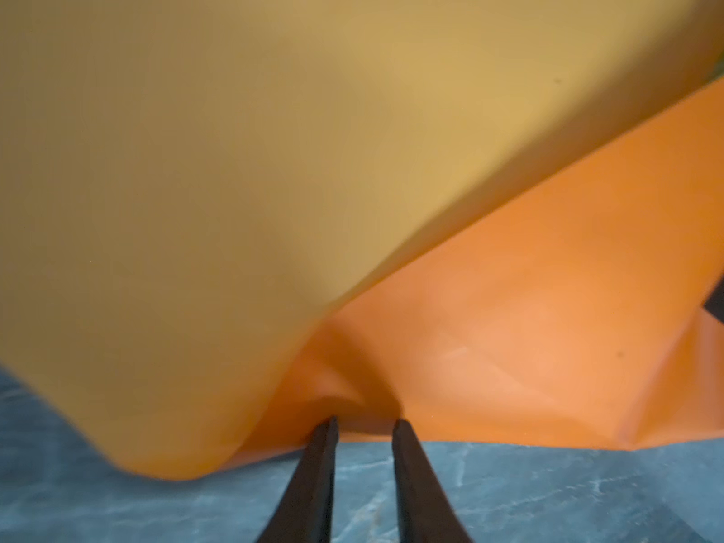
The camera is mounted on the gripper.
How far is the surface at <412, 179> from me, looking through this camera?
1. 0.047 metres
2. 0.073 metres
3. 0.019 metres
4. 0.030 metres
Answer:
2
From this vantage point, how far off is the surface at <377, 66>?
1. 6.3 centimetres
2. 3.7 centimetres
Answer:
1
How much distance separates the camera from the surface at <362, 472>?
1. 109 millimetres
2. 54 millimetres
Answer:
1
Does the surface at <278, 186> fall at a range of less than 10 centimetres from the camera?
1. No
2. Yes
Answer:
2
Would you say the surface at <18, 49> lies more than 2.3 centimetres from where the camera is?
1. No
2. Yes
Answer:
2
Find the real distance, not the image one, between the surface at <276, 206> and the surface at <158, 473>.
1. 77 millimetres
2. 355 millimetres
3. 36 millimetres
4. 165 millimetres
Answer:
1
